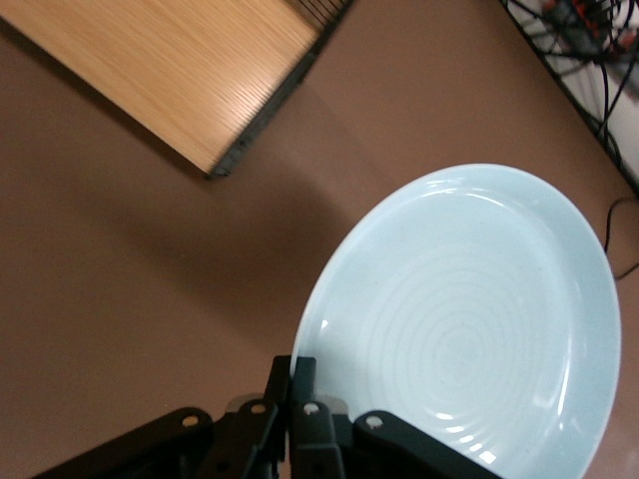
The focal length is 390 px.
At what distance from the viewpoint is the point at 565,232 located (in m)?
0.174

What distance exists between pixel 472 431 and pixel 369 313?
0.082m

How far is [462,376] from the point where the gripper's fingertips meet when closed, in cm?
7.8

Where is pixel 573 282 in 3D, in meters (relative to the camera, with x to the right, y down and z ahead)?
(0.122, 0.020, 0.186)

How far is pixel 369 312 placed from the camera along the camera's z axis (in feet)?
0.537

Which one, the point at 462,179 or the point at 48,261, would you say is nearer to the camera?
the point at 462,179

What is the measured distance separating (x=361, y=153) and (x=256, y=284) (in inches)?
8.64

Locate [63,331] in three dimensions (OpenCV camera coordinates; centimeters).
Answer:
(-31.6, 11.1, 46.7)

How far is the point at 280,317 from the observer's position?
1.701 feet

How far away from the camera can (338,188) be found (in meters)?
0.503

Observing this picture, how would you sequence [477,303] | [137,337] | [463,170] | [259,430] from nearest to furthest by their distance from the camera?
[259,430], [463,170], [477,303], [137,337]

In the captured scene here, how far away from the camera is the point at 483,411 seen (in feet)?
0.604

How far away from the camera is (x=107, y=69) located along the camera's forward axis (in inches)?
11.27

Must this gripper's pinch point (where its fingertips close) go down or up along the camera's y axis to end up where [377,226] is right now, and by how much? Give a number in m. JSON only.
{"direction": "up", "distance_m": 0.066}

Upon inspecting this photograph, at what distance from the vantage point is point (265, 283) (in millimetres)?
506

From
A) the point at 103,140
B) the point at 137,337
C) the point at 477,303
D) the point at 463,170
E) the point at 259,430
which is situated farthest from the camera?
the point at 137,337

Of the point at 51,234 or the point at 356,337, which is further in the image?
the point at 51,234

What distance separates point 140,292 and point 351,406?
395 mm

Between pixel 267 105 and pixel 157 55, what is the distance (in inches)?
3.48

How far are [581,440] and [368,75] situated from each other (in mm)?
433

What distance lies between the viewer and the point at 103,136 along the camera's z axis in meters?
0.439

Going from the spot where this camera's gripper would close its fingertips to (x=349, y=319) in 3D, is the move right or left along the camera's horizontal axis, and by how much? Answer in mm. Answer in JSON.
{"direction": "right", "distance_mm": 22}

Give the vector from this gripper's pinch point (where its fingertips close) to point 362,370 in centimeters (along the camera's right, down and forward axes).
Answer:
(2.8, -0.4, 0.1)

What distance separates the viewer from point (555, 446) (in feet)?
0.611

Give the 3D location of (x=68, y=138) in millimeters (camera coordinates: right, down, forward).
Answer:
(-286, -116, 432)

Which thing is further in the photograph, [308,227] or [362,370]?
[308,227]

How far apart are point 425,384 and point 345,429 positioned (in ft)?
0.239
